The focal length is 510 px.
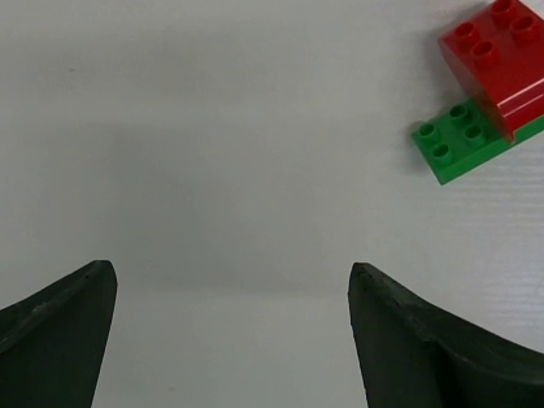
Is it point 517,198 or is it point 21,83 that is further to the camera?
point 21,83

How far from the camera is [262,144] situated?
0.276m

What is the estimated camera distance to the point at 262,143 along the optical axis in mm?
276

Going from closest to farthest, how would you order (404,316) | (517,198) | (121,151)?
(404,316), (517,198), (121,151)

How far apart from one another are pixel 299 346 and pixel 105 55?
201 millimetres

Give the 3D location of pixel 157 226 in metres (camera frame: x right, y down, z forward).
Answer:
(-0.068, 0.014, 0.299)

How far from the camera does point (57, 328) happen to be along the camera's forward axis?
0.343 ft

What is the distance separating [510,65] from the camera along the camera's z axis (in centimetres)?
19.7

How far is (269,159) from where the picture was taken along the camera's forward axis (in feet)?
0.909

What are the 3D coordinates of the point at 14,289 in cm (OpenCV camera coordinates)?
(-17.3, 5.7, 33.0)

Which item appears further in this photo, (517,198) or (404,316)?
(517,198)

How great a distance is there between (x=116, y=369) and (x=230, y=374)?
79mm

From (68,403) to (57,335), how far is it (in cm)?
1.7

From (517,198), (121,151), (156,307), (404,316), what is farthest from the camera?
(156,307)

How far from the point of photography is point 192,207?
11.50 inches

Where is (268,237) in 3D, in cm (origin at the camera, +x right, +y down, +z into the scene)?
(-0.3, 1.9, 28.8)

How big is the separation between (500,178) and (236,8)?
0.158 meters

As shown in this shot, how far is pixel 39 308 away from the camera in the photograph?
10.1 cm

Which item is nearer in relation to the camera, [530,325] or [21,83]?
[530,325]

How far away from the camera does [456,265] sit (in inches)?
10.72

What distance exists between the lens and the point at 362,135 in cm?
26.5

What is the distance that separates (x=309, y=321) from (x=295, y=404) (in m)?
0.058

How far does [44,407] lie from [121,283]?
0.727 feet
